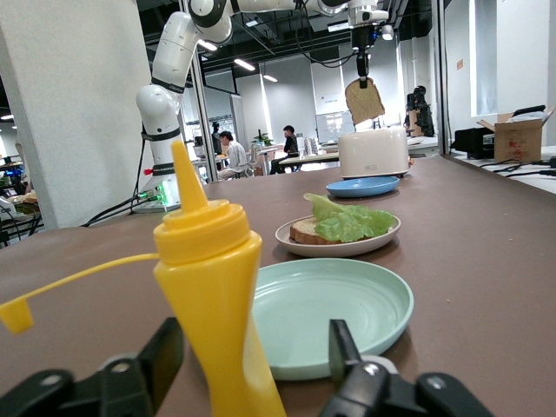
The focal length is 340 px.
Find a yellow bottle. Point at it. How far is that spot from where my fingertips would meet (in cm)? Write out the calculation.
Where the fingertips would meet: pixel (257, 332), depth ~ 16.4 cm
Yellow bottle: pixel (212, 287), depth ~ 12.5 cm
Forward = object depth - fingertip depth = 12.5 - 16.4 = -3.9 cm
Right of the fingertips ~ -1.4 cm
Down from the fingertips ~ -3.1 cm
Straight-line distance = sqrt(forward**2 + right**2 + down**2) = sqrt((-3.9)**2 + (-1.4)**2 + (-3.1)**2) = 5.2 cm
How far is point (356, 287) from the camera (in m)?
0.35
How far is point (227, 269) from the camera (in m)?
0.13
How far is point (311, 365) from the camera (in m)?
0.22
